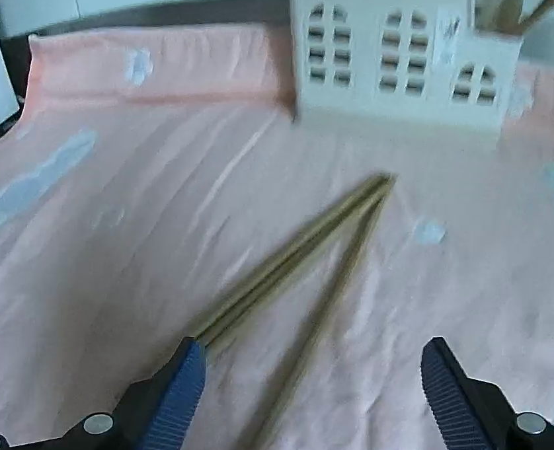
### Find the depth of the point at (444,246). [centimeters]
24.2 cm

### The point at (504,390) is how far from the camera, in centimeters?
16.2 cm

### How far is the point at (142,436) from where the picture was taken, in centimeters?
7.1 cm

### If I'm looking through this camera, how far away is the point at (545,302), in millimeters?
197 mm

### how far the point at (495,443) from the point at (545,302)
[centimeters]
17.6 cm

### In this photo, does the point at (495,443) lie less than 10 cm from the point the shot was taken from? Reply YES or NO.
YES

